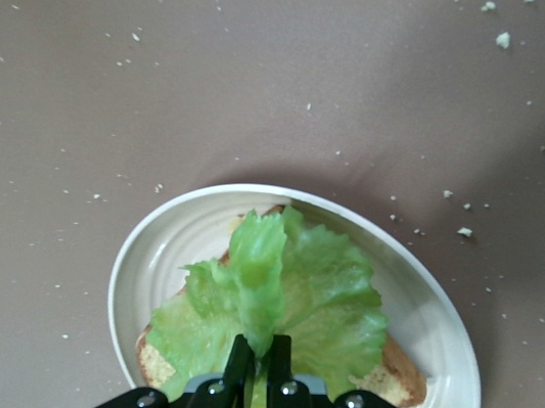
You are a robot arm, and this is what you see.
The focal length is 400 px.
| depth at pixel <285, 288> | 15.2 cm |
| pixel <206, 184> to pixel <148, 61> straight line | 6.7 cm |
| camera proximity pixel <110, 95> vs pixel <290, 28> | Pixel <290, 28> |
